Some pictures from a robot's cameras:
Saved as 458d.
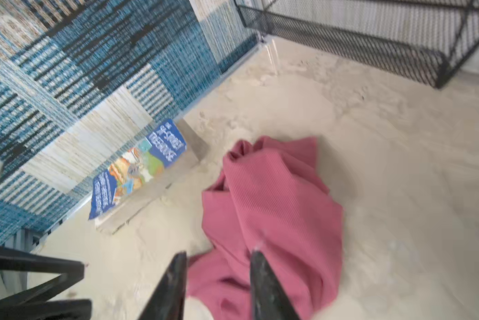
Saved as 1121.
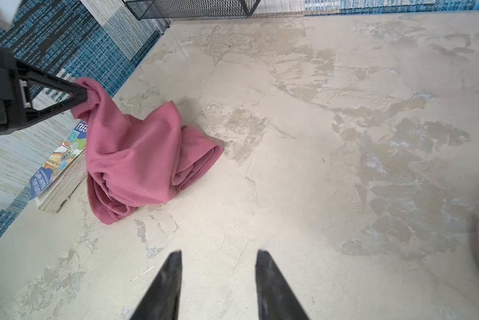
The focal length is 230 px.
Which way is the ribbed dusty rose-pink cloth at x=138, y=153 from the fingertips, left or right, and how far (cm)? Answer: 9.9 to the left
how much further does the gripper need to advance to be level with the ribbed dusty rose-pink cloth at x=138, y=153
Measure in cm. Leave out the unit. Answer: 19.6
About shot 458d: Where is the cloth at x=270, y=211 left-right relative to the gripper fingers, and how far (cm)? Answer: 5.0 to the right
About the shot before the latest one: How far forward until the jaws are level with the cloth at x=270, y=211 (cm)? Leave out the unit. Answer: 10.1
